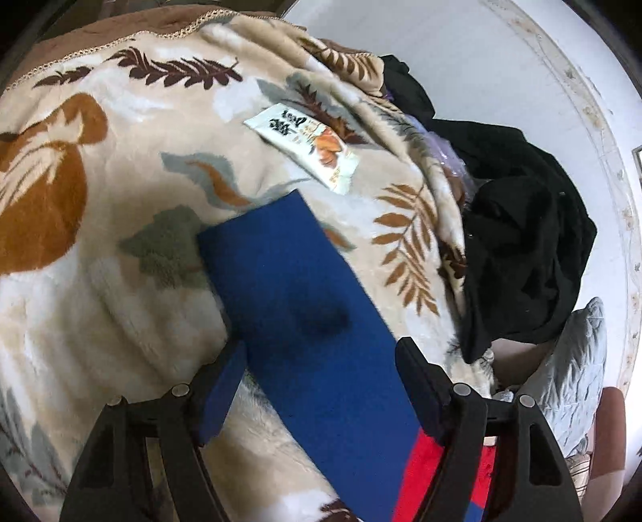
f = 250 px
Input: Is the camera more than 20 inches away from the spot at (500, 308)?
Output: No.
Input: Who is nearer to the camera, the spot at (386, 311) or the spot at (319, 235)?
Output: spot at (319, 235)
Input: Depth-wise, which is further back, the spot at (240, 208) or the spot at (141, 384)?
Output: spot at (240, 208)
